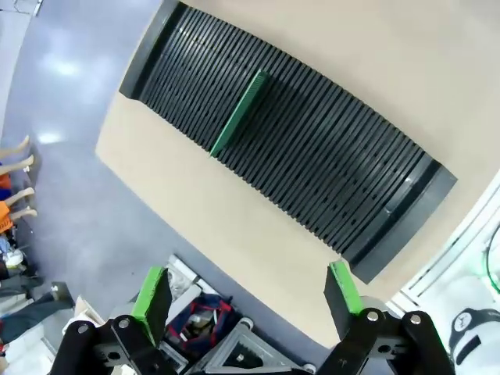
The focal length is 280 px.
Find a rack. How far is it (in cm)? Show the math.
Position in the image: (312, 148)
Edges: (242, 178), (323, 75)
Size in pixels = √((323 − 242)² + (178 − 75)²) = 131 px
Physical size ≈ 17.9 cm
Distance from the camera = focal length × physical size ÷ size in pixels = 280 × 17.9 ÷ 131 = 38.3 cm
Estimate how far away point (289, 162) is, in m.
0.37
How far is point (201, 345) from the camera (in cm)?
143.6
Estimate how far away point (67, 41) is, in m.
1.79
